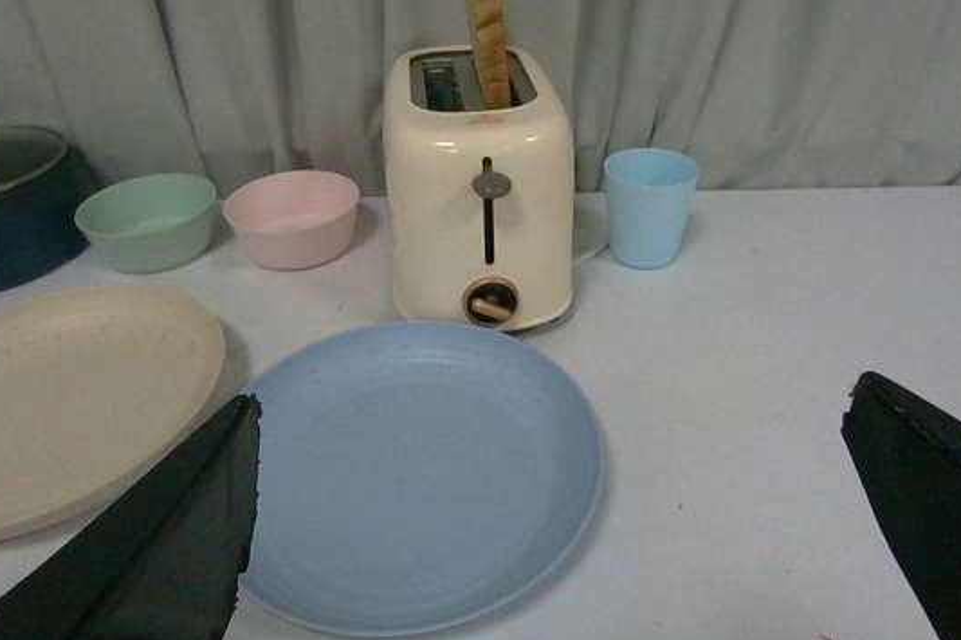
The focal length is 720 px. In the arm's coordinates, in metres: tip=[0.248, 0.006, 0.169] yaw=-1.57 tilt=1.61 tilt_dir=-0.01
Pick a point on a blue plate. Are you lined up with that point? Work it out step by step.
Blue plate: at (413, 473)
Where the gripper would land if it went straight down: below the image
Offset right in the image ~ -0.045 m
Offset up in the image ~ 0.227 m
Image right, in the arm's axes = (cos(yaw), sin(yaw)) = (cos(-1.57), sin(-1.57)) = (0.001, -1.000)
Image up, in the arm's axes = (-sin(yaw), cos(yaw)) = (1.000, 0.001)
Move = offset right * image right + offset up * image up = -0.045 * (0.001, -1.000) + 0.227 * (1.000, 0.001) = (0.227, 0.045) m
Goal = tip + move = (0.248, 0.006) + (0.227, 0.045) = (0.475, 0.051) m
Distance to move = sqrt(0.227**2 + 0.045**2) = 0.231 m
Lined up (within 0.02 m)? 0.231 >= 0.02, so no
